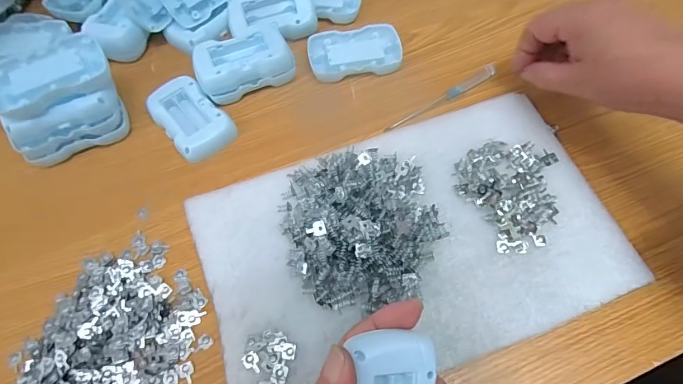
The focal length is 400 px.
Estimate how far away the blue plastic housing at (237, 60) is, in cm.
38.2
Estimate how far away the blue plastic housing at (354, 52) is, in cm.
39.5
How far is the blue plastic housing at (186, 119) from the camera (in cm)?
36.7
